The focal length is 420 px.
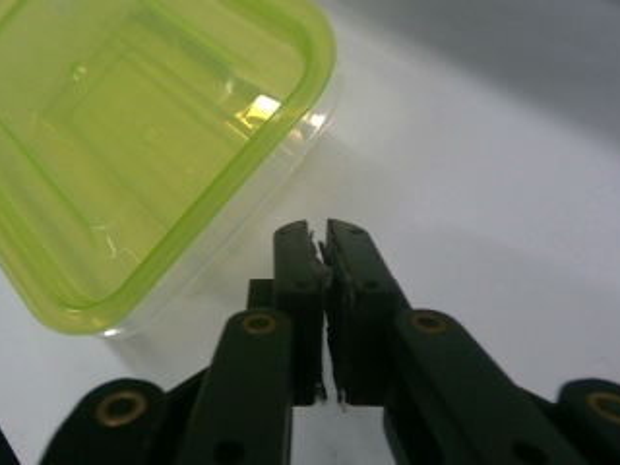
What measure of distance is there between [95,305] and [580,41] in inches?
7.65

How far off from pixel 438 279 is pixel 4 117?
21.2 centimetres

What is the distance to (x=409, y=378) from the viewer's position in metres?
0.064

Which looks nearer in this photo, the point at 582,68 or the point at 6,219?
the point at 582,68

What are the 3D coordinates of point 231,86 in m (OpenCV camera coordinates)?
(-0.033, -0.061, 0.174)

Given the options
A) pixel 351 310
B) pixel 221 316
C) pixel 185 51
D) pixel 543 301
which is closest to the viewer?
pixel 351 310

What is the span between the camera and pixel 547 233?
0.135 meters

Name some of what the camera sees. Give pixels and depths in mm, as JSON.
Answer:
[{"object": "yellow-green lid", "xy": [113, 146], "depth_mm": 179}]

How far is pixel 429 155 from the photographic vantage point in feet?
0.490

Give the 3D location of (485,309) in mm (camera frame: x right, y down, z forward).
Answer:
(54, 24, 134)

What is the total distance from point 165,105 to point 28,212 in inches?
3.04

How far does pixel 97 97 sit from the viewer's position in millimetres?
187

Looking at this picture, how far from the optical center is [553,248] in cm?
13.3

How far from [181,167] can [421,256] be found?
10.0 cm

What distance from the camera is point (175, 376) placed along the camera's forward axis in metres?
0.150

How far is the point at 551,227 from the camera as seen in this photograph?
0.443 ft

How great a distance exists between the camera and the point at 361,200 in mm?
152
